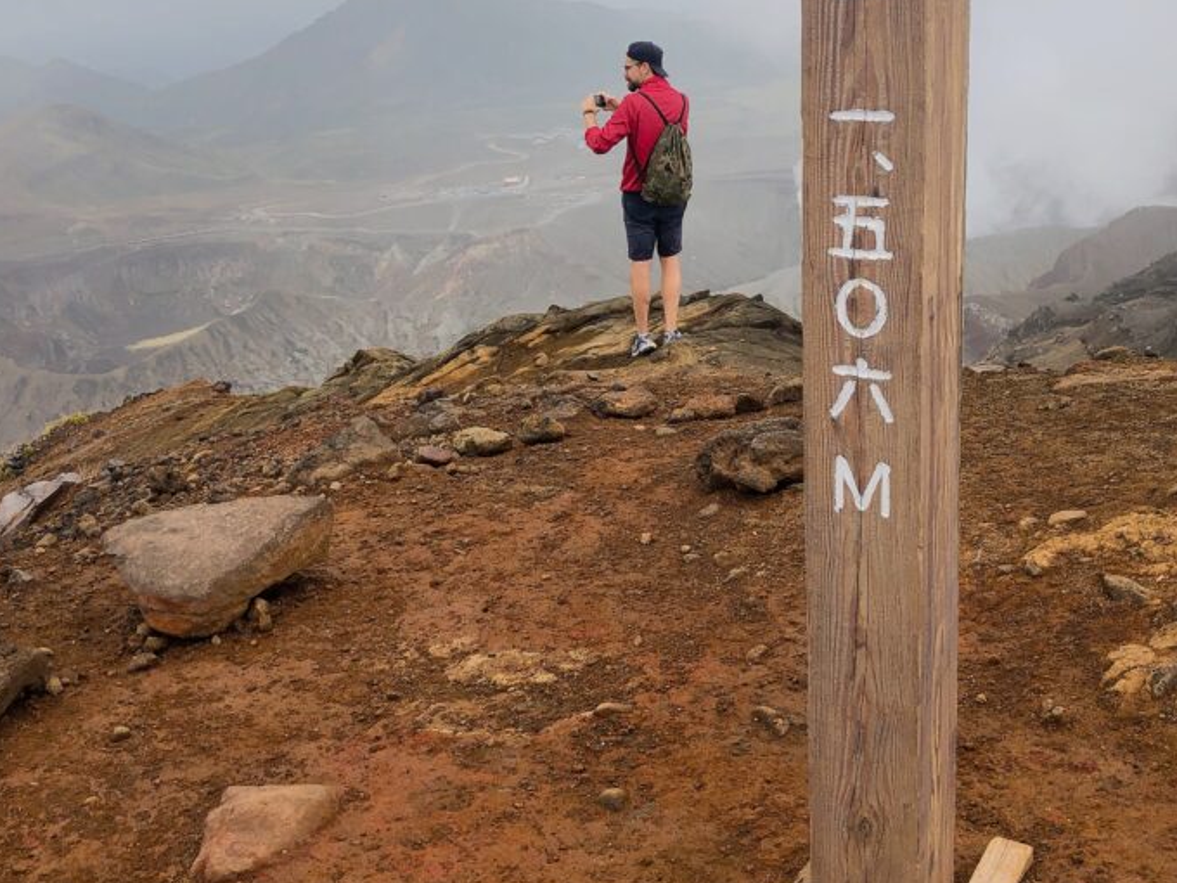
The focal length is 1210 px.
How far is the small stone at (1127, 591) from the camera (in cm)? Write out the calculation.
Edges: (1100, 584), (1154, 596)
Actual size ≈ 23.2 cm
Size in the image = sqrt((1154 - 1100)^2 + (596 - 584)^2) = 55 px
Distance = focal length * actual size / size in the image = 1210 * 23.2 / 55 = 510.4 cm
